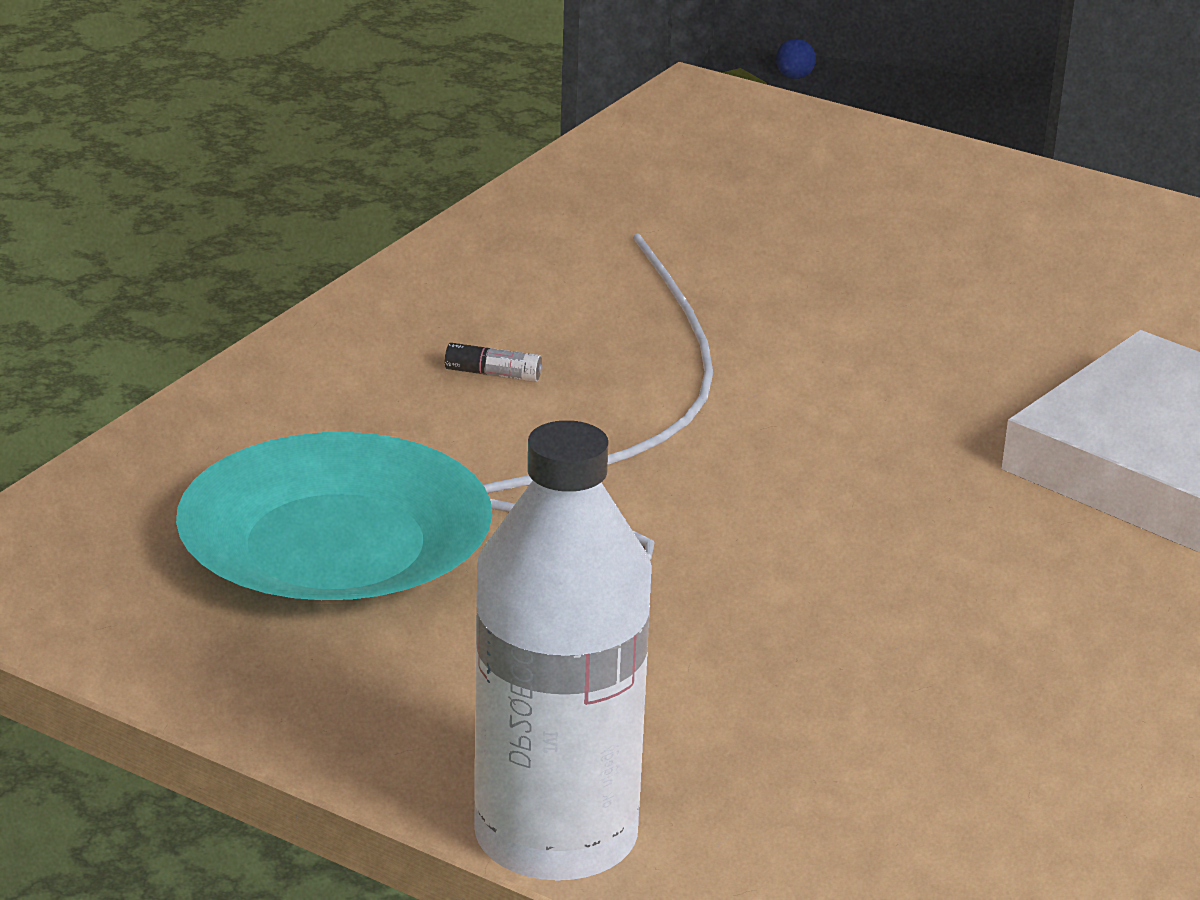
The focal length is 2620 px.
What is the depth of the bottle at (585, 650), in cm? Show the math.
Real size: about 6.5 cm
Endpoints: (476, 648), (646, 652)
Size in the image = sqrt((646 - 476)^2 + (652 - 648)^2) = 170 px
Depth = focal length * real size / size in the image = 2620 * 6.5 / 170 = 100.2 cm
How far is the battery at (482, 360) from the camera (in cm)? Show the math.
Real size: about 5.2 cm
Endpoints: (445, 355), (541, 368)
Size in the image = sqrt((541 - 445)^2 + (368 - 355)^2) = 97 px
Depth = focal length * real size / size in the image = 2620 * 5.2 / 97 = 140.5 cm
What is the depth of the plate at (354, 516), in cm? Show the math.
Real size: about 14.7 cm
Endpoints: (177, 516), (491, 516)
Size in the image = 491 - 177 = 314 px
Depth = focal length * real size / size in the image = 2620 * 14.7 / 314 = 122.7 cm
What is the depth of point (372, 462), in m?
1.282
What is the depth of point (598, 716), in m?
1.001
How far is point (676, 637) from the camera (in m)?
1.185
